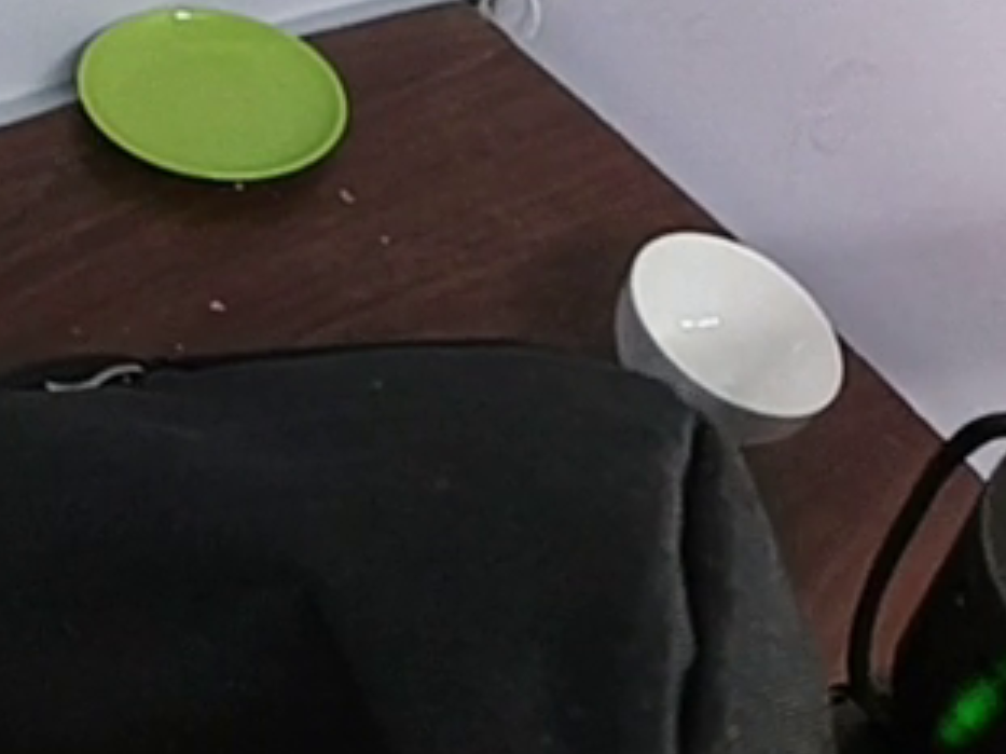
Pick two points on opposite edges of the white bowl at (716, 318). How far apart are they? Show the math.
Physical size ≈ 11.8 cm
Opposite edges: (631, 269), (830, 402)
Size in the image = √((830 − 631)² + (402 − 269)²) = 239 px
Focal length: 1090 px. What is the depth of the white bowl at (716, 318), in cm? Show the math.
Distance from the camera = focal length × physical size ÷ size in the image = 1090 × 11.8 ÷ 239 = 53.8 cm
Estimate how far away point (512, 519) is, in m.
0.113
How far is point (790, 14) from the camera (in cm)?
66.5
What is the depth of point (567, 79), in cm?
80.4
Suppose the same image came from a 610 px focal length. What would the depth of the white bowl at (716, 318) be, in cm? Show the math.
Distance from the camera = focal length × physical size ÷ size in the image = 610 × 11.8 ÷ 239 = 30.1 cm
